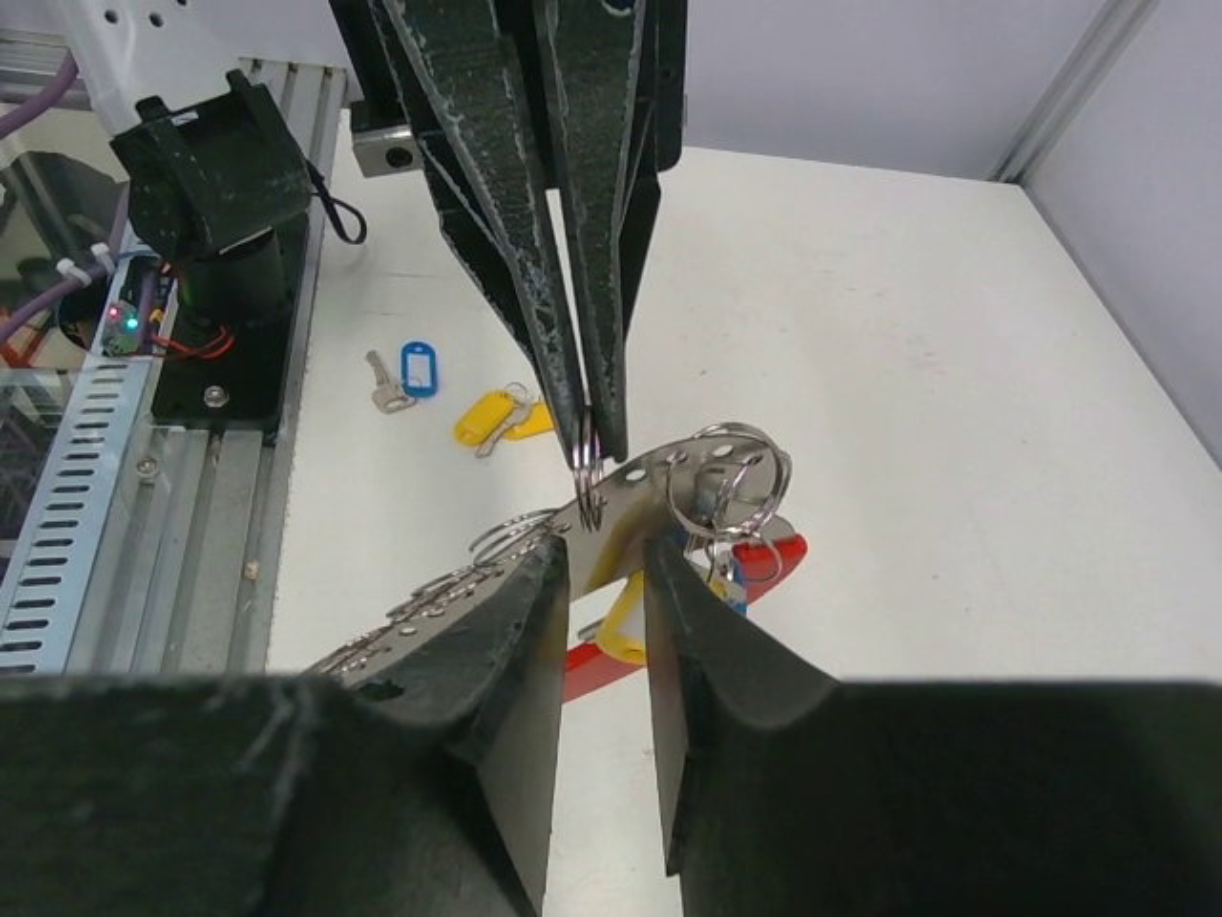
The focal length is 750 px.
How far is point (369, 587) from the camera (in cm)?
39.9
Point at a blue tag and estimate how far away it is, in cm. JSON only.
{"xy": [417, 358], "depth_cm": 49.1}
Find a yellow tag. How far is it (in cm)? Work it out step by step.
Location: (489, 411)
Endpoints: (461, 442), (507, 392)
Apparent span = √((507 - 461)² + (442 - 392)²) = 68 px
Actual span ≈ 4.5 cm
Depth = focal length × actual span / apparent span = 750 × 4.5 / 68 = 49.6 cm
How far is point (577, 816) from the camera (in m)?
0.354
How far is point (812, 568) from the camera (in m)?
0.463
